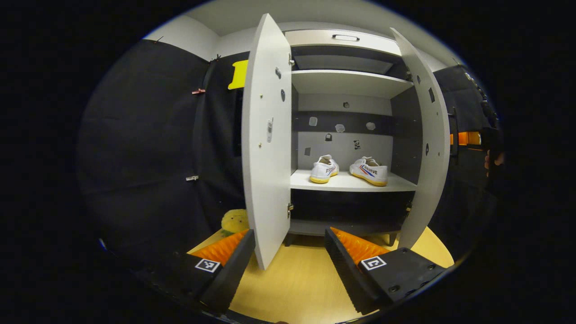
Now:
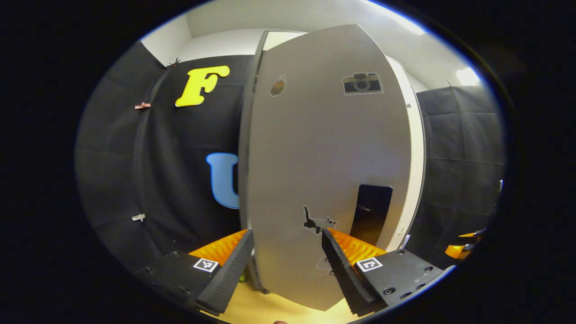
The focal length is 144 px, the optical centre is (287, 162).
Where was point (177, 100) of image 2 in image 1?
[229, 85]
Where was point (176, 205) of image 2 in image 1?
[228, 166]
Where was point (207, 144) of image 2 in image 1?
hidden
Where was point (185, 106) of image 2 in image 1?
[236, 89]
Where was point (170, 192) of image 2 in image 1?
[224, 155]
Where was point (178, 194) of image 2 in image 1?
[231, 156]
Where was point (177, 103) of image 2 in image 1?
[229, 87]
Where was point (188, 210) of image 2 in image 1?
[238, 169]
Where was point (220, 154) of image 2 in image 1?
hidden
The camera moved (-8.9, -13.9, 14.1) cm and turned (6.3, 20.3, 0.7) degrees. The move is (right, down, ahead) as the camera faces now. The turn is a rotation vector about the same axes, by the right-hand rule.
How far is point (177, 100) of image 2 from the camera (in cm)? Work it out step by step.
Match in image 1: (229, 85)
Lens distortion: too large to triangulate
Estimated depth ≈ 56.0 cm
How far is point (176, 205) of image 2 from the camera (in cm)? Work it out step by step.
Match in image 1: (228, 166)
Lens distortion: too large to triangulate
Estimated depth ≈ 56.9 cm
